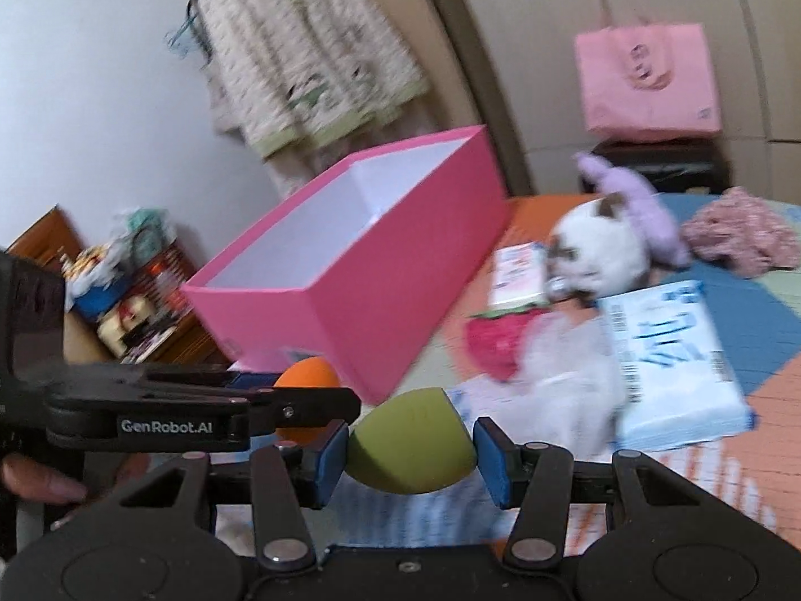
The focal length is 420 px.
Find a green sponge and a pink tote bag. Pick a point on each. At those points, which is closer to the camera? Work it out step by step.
Green sponge: pixel (414, 443), depth ≈ 13.7 cm
Pink tote bag: pixel (648, 82), depth ≈ 67.7 cm
Comparison: 13.7 < 67.7
Closer: green sponge
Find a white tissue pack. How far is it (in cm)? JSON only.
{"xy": [683, 392], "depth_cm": 19.2}
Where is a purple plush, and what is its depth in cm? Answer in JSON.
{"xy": [648, 214], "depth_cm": 27.0}
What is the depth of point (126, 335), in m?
1.072
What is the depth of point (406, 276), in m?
0.315
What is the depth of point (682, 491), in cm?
6.6
